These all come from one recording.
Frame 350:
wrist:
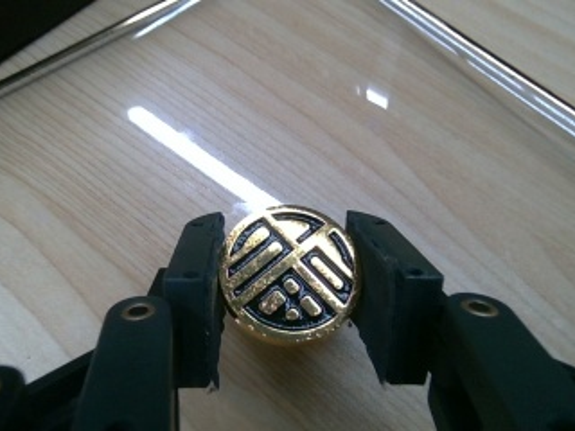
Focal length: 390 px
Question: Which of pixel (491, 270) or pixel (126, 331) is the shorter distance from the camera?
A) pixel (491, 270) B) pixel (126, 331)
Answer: B)

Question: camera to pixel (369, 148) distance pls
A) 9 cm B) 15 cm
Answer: B)

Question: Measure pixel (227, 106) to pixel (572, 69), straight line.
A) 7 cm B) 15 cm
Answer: B)

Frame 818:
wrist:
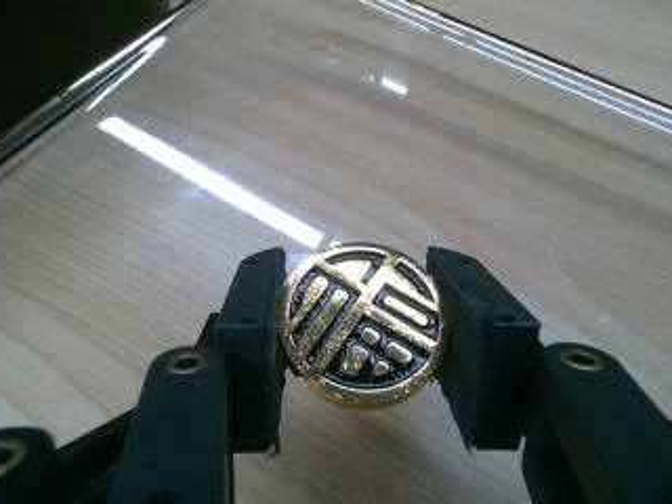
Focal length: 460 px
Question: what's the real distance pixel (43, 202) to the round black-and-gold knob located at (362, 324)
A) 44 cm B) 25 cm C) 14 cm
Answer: C)

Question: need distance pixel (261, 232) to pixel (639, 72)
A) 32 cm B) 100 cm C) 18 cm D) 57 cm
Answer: C)

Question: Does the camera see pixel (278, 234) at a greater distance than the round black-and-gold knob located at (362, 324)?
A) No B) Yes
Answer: B)

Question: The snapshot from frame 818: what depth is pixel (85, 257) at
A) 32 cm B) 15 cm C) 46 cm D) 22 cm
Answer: B)

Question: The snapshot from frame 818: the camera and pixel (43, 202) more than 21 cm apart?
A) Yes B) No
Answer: B)

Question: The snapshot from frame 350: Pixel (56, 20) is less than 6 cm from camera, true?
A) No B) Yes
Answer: A)

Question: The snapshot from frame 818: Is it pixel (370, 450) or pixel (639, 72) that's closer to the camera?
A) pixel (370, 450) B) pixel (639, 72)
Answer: A)

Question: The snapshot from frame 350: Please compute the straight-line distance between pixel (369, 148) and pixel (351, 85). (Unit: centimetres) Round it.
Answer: 3 cm.

